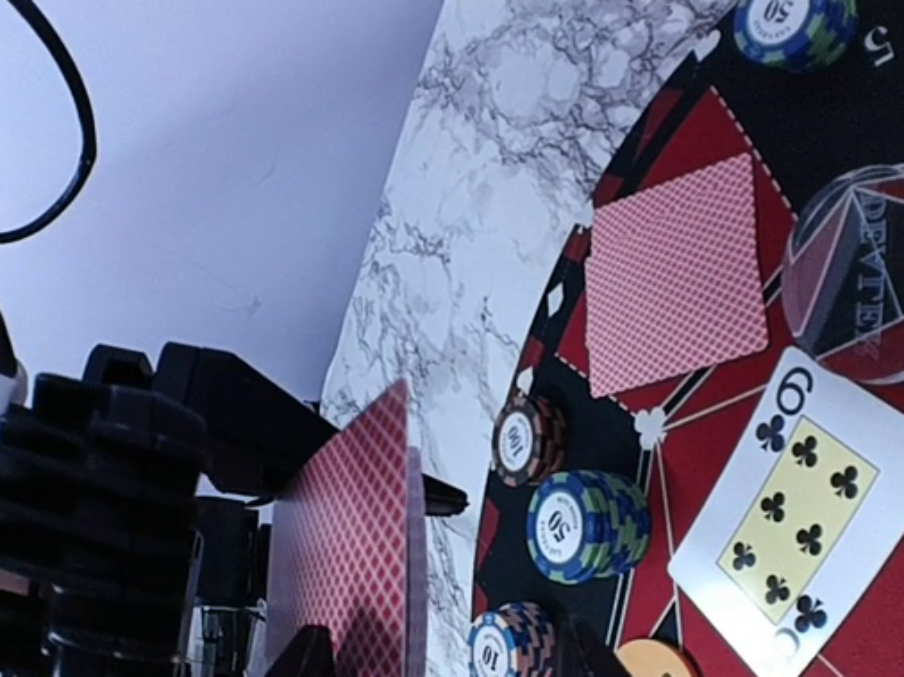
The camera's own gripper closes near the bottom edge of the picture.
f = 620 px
Does aligning the hand with the face-up card at x=831, y=472 involve moving right? Answer yes or no.
Answer: Yes
Lateral offset, tool tip to the orange disc at x=660, y=668?
Answer: 0.076 metres right
Ignoring left-right and up-down, how far ahead of the fingers along the tool axis is the face-up card at x=831, y=472?
Answer: 0.054 metres
